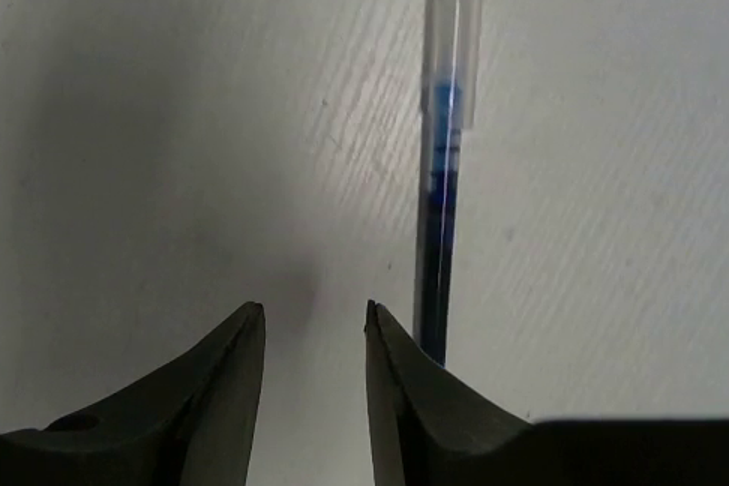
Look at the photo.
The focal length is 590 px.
How far must I translate sideways so my jaws align with the blue pen at [452, 3] (inches)? Close to 1.6 in to the right.
How far must you still advance to be level with the blue pen at [452, 3] (inches)? I'd say 3.4 in.
